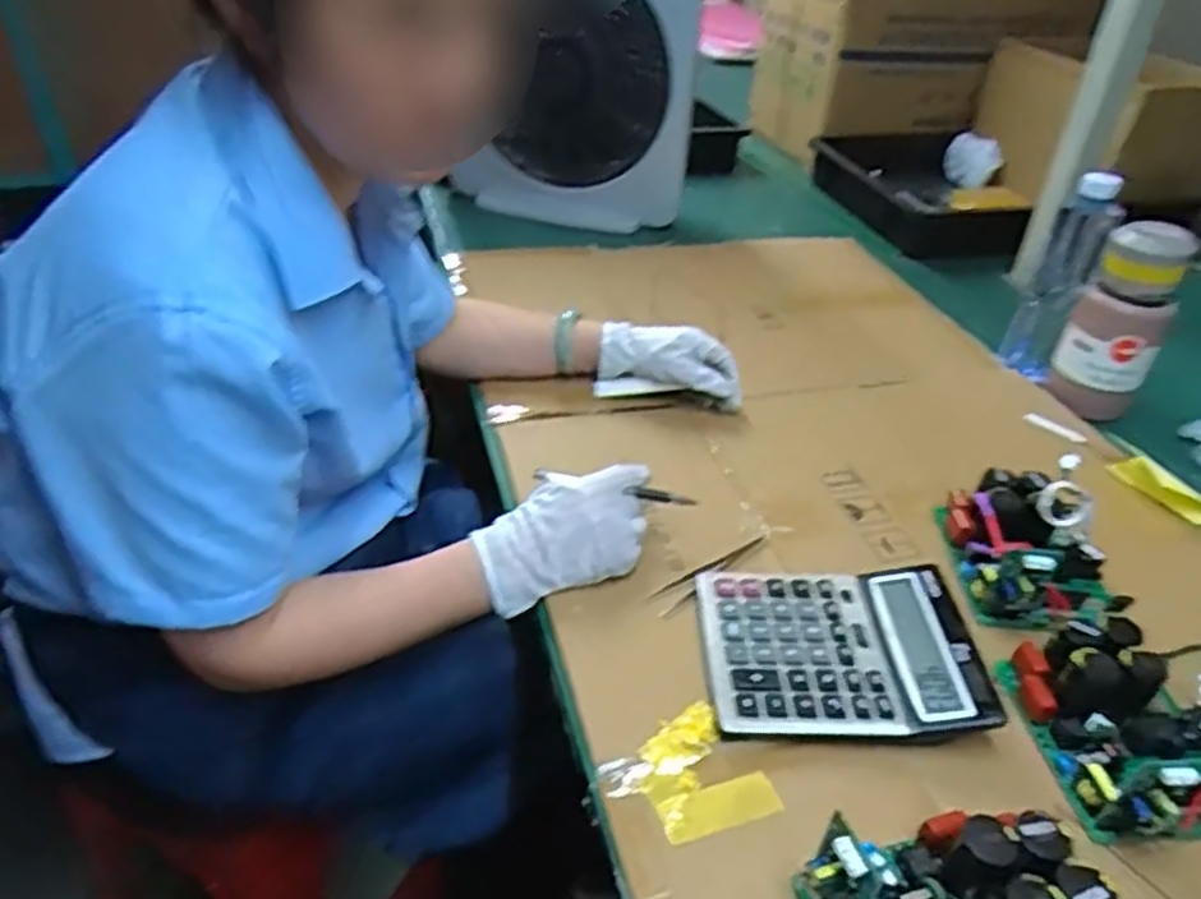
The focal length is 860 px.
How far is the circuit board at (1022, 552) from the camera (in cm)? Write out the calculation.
Edge pixels: (998, 467), (1057, 627)
True size ~ 13.5 cm
Apparent size = sqrt((1057 - 998)**2 + (627 - 467)**2) = 171 px
Distance from the camera = focal length * true size / apparent size = 860 * 13.5 / 171 = 67.9 cm
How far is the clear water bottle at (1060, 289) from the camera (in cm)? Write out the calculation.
Edge pixels: (1112, 172), (1015, 370)
True size ~ 24.5 cm
Apparent size = sqrt((1112 - 1015)**2 + (370 - 172)**2) = 220 px
Distance from the camera = focal length * true size / apparent size = 860 * 24.5 / 220 = 95.8 cm
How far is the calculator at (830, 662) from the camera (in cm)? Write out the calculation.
Edge pixels: (702, 658), (976, 648)
True size ~ 19.4 cm
Apparent size = sqrt((976 - 702)**2 + (658 - 648)**2) = 274 px
Distance from the camera = focal length * true size / apparent size = 860 * 19.4 / 274 = 60.9 cm
